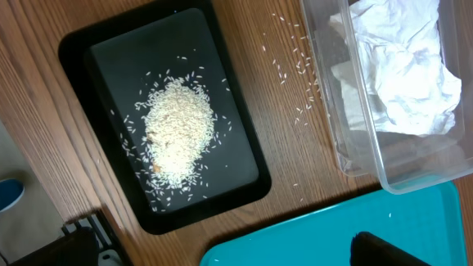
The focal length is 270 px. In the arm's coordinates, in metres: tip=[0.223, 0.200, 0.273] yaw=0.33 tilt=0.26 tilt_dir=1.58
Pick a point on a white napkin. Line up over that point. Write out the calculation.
White napkin: pixel (413, 87)
Going straight down, the gripper lands at: (209, 129)
Offset right in the image: about 0.253 m
Offset up in the image: about 0.061 m
Image right, in the arm's axes = (cos(yaw), sin(yaw)) = (cos(0.33), sin(0.33)) = (0.946, 0.324)
Image up, in the arm's axes = (-sin(yaw), cos(yaw)) = (-0.324, 0.946)
Move = offset right * image right + offset up * image up = 0.253 * (0.946, 0.324) + 0.061 * (-0.324, 0.946) = (0.220, 0.140) m
Goal = tip + move = (0.223, 0.200) + (0.220, 0.140) = (0.443, 0.340) m
Length of the move = sqrt(0.220^2 + 0.140^2) = 0.261 m
Already lined up (within 0.02 m)? 0.261 >= 0.02, so no
